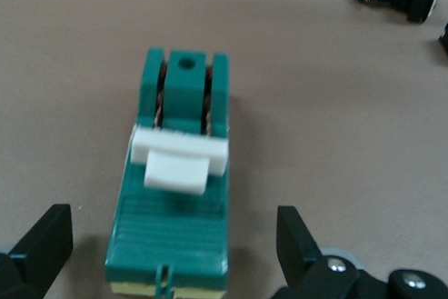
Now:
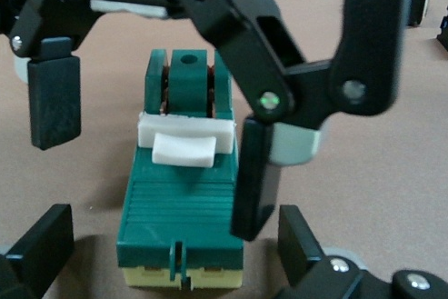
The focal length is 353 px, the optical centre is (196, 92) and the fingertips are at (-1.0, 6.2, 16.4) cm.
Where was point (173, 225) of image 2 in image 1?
[161, 247]
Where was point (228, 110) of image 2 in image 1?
[223, 127]
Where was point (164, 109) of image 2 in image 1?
[159, 120]
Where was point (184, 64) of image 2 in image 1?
[181, 70]
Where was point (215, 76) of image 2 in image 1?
[213, 85]
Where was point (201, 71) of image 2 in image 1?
[198, 79]
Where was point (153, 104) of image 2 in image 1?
[147, 110]
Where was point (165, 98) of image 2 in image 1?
[160, 103]
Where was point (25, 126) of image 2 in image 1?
[16, 111]
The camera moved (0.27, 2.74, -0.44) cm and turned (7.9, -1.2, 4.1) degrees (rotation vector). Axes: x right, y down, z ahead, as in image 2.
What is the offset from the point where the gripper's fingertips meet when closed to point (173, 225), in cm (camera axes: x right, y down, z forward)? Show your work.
Same point in image 1: (161, 247)
Lens distortion: small
Corrected for the turn = (161, 247) rotated by (-7.9, 1.2, -4.1) degrees = (180, 311)
Disparity in y = 311 − 225 = 86 px
Pixels from centre = 311 − 92 = 219 px
Depth = (focal length × move down − pixels from centre × move ahead) / disparity = (353 × 2.74 − 219 × (-0.44)) / 86 = (967.22 − (-96.36)) / 86 = 1063.58 / 86 = 12.4 cm
Right of the camera = (x − centre x) × depth / focal length = (173 − 196) × 12.4 / 353 = -0.8 cm
Down from the camera = (y − centre y) × depth / focal length = (225 − 92) × 12.4 / 353 = 4.7 cm
Offset = (right, down, depth) − fingertips = (-0.8, 4.7, 12.4) − (-1.0, 6.2, 16.4) = (0.2, -1.5, -4.0) cm
Would the fingertips close on that exact spot? no
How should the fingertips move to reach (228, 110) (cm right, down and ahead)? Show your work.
Same point in image 1: (223, 127)
Lens distortion: small
Corrected for the turn = (223, 127) rotated by (-7.9, 1.2, -4.1) degrees = (235, 175)
Disparity in y = 175 − 110 = 65 px
Pixels from centre = 175 − 92 = 83 px
Depth = (focal length × move down − pixels from centre × move ahead) / disparity = (353 × 2.74 − 83 × (-0.44)) / 65 = (967.22 − (-36.52)) / 65 = 1003.74 / 65 = 15.4 cm
Right of the camera = (x − centre x) × depth / focal length = (228 − 196) × 15.4 / 353 = 1.4 cm
Down from the camera = (y − centre y) × depth / focal length = (110 − 92) × 15.4 / 353 = 0.8 cm
Offset = (right, down, depth) − fingertips = (1.4, 0.8, 15.4) − (-1.0, 6.2, 16.4) = (2.4, -5.4, -1.0) cm
Would the fingertips close on that exact spot? no
